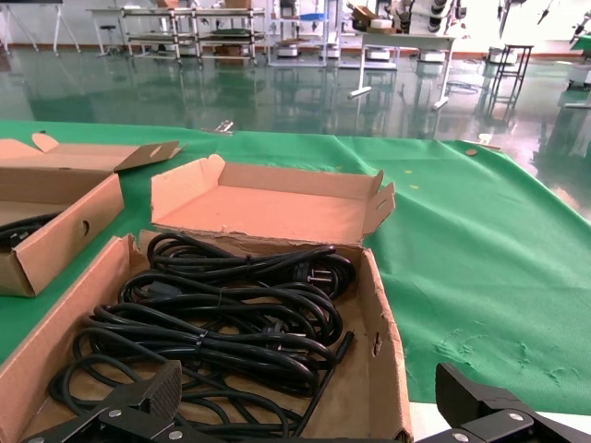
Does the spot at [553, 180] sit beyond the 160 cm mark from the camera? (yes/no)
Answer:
yes
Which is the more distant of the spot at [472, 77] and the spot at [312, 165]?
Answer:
the spot at [472, 77]
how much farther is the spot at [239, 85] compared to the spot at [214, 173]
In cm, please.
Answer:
339.1 cm
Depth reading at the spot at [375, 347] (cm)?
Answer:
26.4 cm
